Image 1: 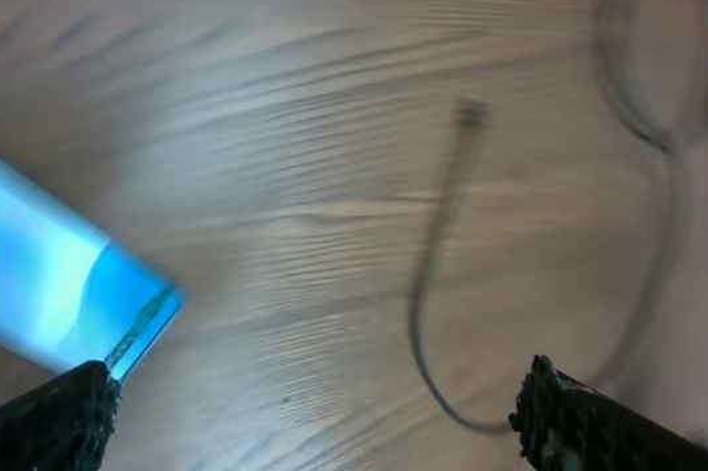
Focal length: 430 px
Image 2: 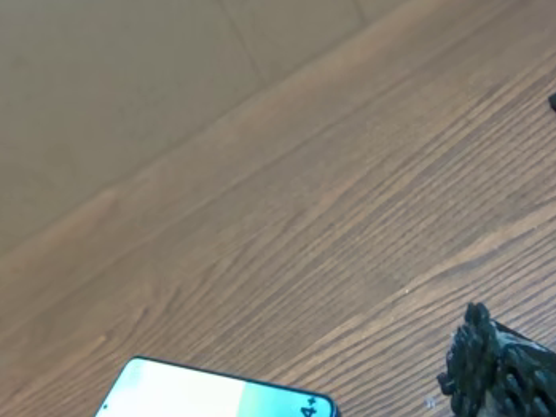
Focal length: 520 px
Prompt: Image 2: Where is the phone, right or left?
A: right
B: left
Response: B

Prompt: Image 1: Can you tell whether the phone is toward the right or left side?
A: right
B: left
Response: B

